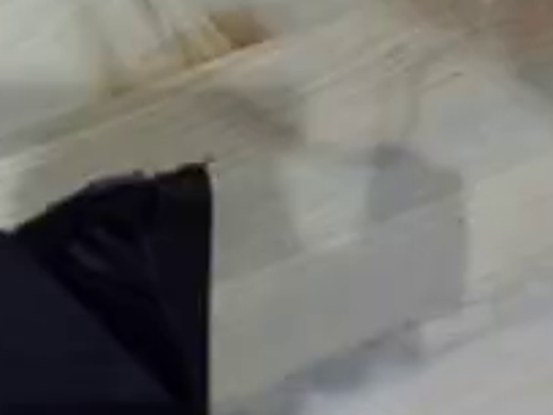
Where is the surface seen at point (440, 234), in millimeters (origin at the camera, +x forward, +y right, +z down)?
(446, 72, 11)

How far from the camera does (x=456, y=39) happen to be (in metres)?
0.445

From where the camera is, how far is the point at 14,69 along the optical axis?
1.339ft

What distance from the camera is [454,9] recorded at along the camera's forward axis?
44.4 centimetres

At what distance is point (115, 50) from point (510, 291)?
0.673 ft

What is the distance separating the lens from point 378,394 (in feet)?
1.452

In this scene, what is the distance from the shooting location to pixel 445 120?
0.445 m

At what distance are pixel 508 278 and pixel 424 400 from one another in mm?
66

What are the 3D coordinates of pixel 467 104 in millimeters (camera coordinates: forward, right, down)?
(446, 85, -47)

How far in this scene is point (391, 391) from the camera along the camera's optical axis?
444 millimetres

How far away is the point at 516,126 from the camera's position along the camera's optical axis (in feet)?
1.480

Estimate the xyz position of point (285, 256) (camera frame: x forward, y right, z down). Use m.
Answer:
(0.433, 0.004, 0.021)

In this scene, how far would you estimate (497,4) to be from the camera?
1.469 ft

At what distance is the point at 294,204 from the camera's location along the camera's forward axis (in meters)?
0.433
